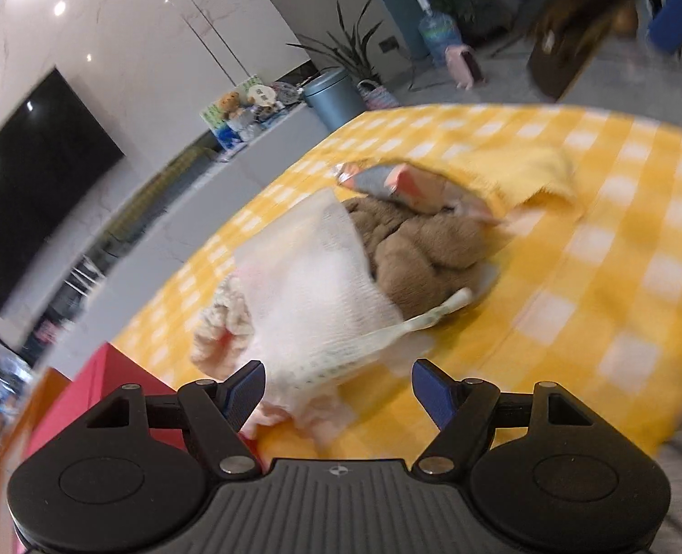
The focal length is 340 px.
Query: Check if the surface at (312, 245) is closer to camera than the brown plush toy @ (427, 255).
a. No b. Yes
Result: a
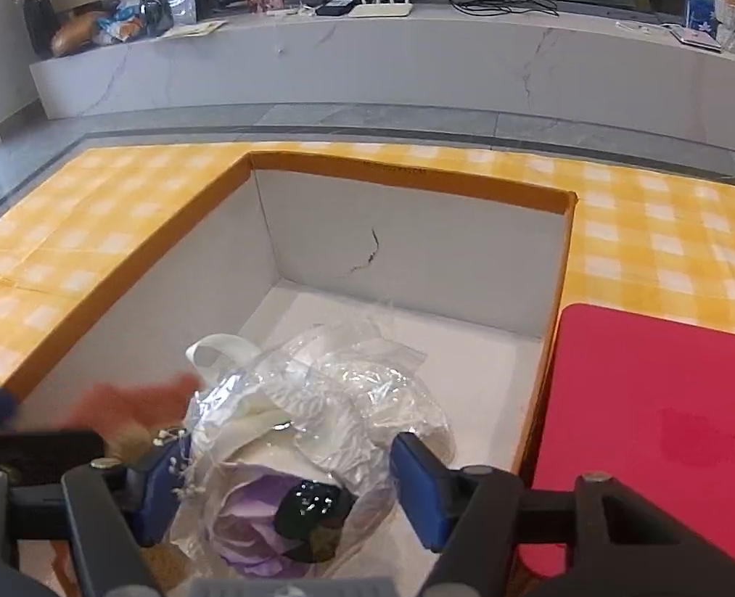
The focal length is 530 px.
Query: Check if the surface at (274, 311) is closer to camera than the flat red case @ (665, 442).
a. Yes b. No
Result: b
